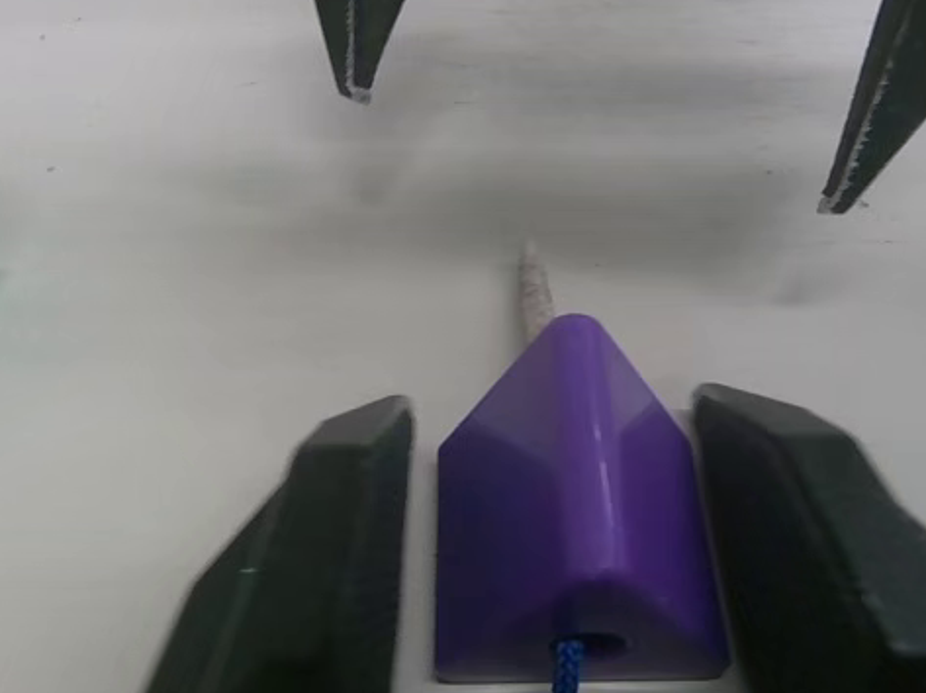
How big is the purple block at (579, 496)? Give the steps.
Real size ≈ 3.4 cm
Opposite edges: (577, 316), (581, 635)
Apparent size = sqrt((581 - 577)^2 + (635 - 316)^2) = 319 px
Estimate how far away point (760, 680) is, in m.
0.078
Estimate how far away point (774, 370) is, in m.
0.110
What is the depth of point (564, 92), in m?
0.157
